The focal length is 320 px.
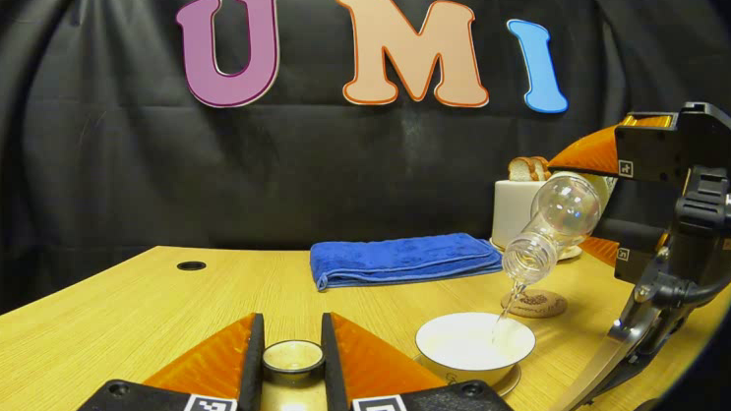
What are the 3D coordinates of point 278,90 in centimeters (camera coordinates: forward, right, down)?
(58.6, -17.0, -26.7)

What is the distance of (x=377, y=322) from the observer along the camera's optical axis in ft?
1.10

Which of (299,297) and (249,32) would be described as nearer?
(299,297)

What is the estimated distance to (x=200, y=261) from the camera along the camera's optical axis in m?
0.53

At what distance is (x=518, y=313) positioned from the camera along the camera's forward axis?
320 mm

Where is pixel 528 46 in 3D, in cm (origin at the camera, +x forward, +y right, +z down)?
(65.4, 46.4, -44.4)

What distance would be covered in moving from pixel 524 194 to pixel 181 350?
59.3 cm

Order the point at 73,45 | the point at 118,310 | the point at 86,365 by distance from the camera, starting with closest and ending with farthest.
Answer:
the point at 86,365
the point at 118,310
the point at 73,45

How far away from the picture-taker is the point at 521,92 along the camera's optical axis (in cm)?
67.0

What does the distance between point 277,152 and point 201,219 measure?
23.7 cm

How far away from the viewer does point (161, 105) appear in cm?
53.6

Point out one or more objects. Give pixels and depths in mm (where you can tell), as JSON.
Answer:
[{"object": "tilted water bottle", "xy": [550, 224]}, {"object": "table", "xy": [79, 331], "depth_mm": 190}, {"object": "coaster", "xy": [535, 302], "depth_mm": 339}, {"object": "teacup lid", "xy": [293, 359]}, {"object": "folded towel", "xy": [403, 259], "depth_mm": 536}]

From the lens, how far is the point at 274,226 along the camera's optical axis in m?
0.64

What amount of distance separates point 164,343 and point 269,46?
0.56 meters

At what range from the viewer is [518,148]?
0.69 meters

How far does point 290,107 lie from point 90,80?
17.98 inches

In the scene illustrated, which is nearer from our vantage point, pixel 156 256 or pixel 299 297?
pixel 299 297

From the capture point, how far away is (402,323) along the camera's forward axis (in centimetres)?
33.2
